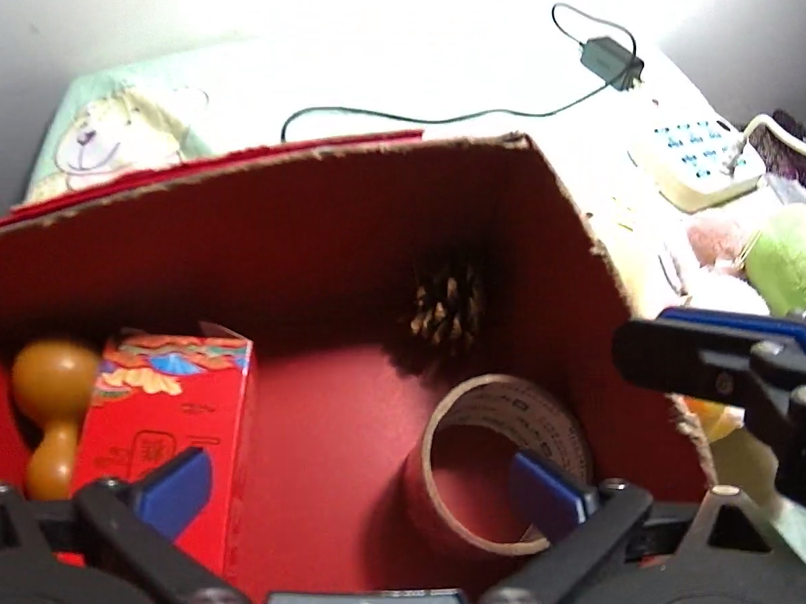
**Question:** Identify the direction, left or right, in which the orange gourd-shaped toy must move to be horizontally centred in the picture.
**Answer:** right

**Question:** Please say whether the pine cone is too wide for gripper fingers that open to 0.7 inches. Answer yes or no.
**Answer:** yes

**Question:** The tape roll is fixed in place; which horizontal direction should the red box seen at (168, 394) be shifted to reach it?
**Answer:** right

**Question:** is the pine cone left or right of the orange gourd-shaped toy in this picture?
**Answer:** right

